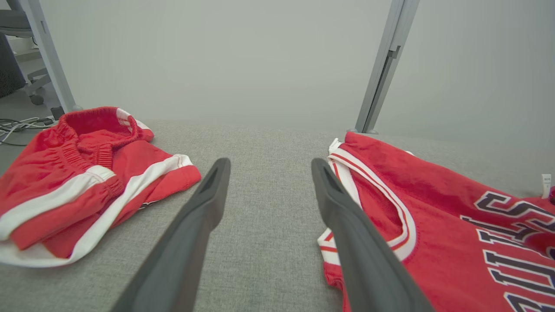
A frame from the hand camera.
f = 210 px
<question>Looking at this photo, what's the depth of the surface at (348, 177)?</question>
<answer>10.3 inches.</answer>
<question>Looking at this photo, what's the depth of the surface at (343, 71)?</question>
<answer>24.1 inches.</answer>
<question>Looking at this photo, what's the depth of the surface at (234, 251)?</question>
<answer>7.1 inches.</answer>
<question>Looking at this photo, what's the depth of the surface at (220, 264)?</question>
<answer>6.7 inches.</answer>
<question>Looking at this photo, what's the depth of the surface at (466, 258)?</question>
<answer>7.0 inches.</answer>
<question>Looking at this photo, what's the depth of the surface at (183, 73)?</question>
<answer>25.2 inches.</answer>
<question>What is the distance between the surface at (183, 73) and the surface at (220, 264), measured point to point?</question>
<answer>24.4 inches.</answer>
<question>Can you tell how far the surface at (408, 40) is from the camera?</question>
<answer>22.0 inches.</answer>
